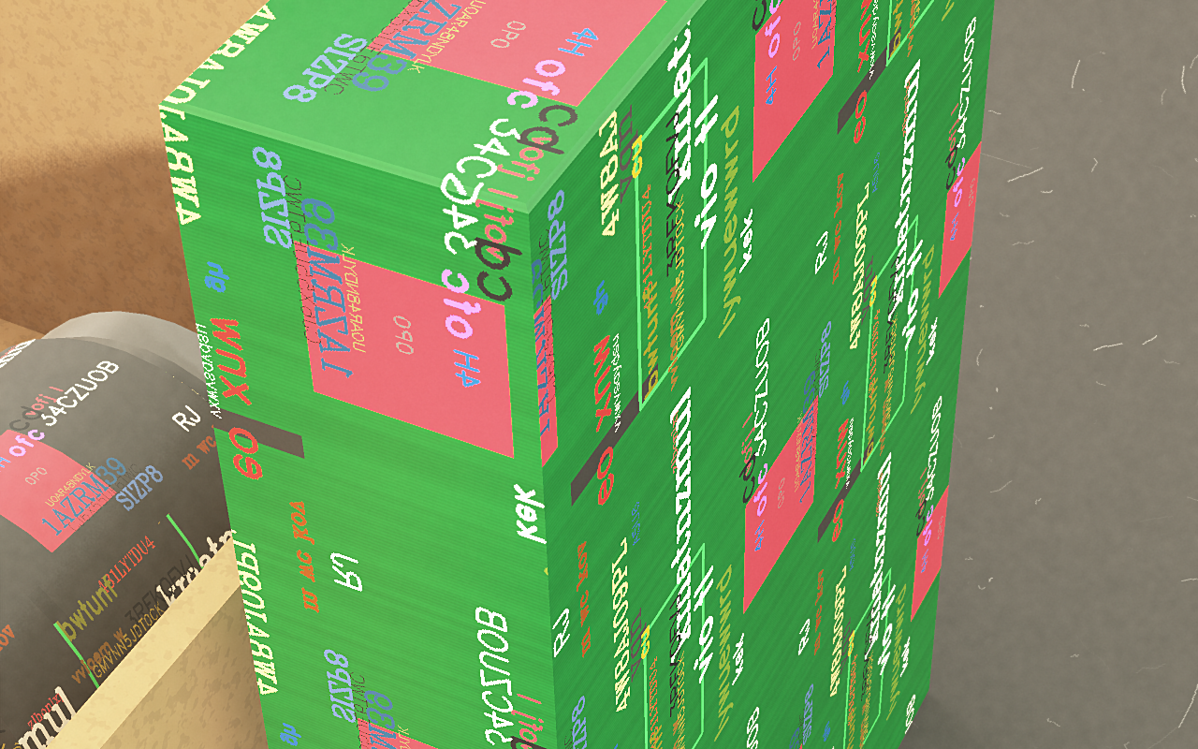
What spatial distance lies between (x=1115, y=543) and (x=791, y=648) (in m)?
0.192

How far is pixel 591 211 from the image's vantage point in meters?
0.326

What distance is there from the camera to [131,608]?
470 millimetres

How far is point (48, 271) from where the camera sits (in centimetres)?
69.5

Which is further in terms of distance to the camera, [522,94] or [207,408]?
[207,408]

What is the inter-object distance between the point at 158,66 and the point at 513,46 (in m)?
0.305

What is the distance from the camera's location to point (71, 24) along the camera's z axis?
24.68 inches

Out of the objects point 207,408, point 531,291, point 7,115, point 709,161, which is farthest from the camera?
point 7,115

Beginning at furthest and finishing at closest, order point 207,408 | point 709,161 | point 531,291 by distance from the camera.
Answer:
point 207,408 → point 709,161 → point 531,291

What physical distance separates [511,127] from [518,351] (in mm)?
29

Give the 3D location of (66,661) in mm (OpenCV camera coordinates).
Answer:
(-96, 52, 455)

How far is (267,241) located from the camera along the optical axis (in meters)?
0.333

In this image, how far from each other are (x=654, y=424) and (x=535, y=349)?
0.176ft

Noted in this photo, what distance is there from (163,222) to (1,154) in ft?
0.170

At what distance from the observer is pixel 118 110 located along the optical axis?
638 mm

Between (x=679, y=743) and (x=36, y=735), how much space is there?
0.114 metres

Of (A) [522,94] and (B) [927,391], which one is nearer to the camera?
(A) [522,94]

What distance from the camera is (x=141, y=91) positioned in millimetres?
630

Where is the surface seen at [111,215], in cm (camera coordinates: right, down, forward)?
(-12.8, -4.2, 66.6)

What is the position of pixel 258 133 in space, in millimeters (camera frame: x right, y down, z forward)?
(-43, -31, 321)

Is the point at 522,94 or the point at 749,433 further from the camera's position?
the point at 749,433

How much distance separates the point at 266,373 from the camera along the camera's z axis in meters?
0.351

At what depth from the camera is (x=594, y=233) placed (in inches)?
12.96
